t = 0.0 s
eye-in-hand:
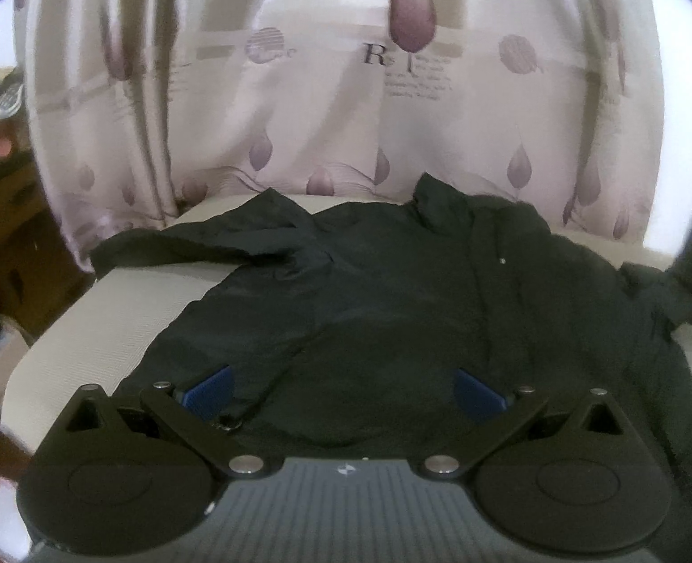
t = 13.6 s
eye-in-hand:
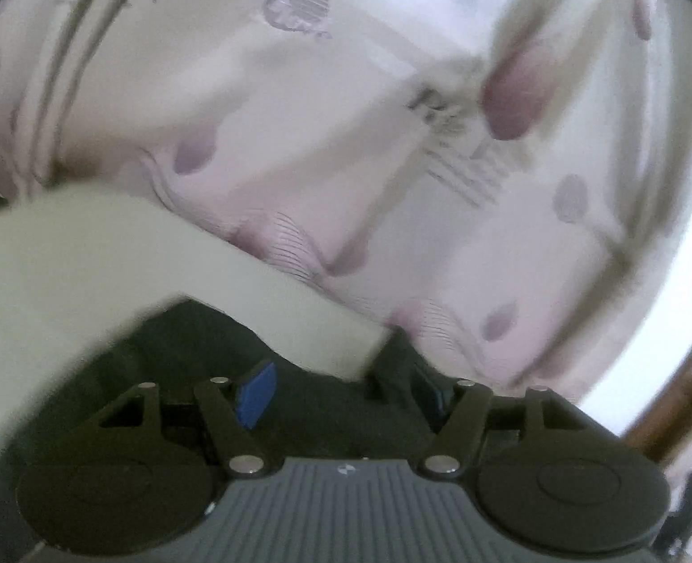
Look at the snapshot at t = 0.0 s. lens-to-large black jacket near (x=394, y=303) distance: 0.358 metres
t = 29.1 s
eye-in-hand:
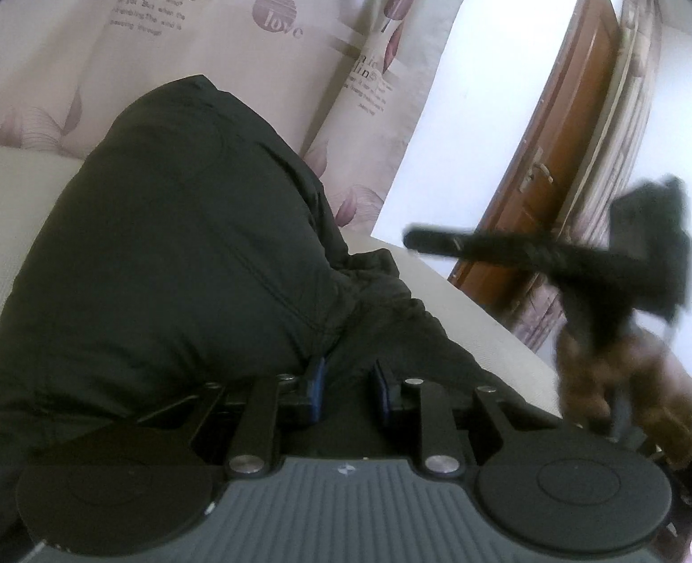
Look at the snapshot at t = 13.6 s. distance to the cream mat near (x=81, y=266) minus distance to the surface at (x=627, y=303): -0.236 metres
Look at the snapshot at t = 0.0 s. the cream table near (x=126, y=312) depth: 0.362 metres
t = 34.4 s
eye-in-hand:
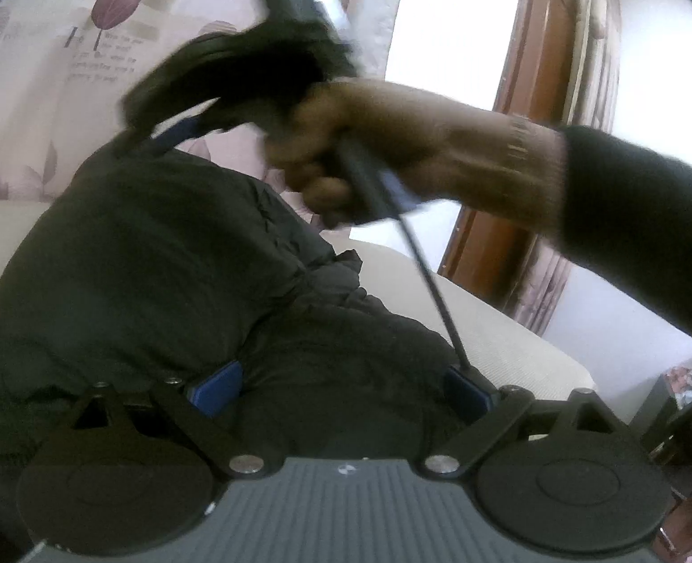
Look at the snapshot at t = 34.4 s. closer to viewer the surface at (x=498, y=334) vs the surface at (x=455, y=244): The surface at (x=498, y=334)
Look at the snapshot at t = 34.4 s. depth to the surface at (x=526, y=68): 0.852 metres
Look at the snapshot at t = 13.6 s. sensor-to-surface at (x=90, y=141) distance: 0.321 metres
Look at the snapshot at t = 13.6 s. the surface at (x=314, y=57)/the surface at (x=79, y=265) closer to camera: The surface at (x=79, y=265)
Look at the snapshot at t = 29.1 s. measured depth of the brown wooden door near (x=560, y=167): 0.988 metres
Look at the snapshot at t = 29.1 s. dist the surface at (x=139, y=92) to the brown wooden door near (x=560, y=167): 1.255 metres
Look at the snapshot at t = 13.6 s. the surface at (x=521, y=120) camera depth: 0.319 metres
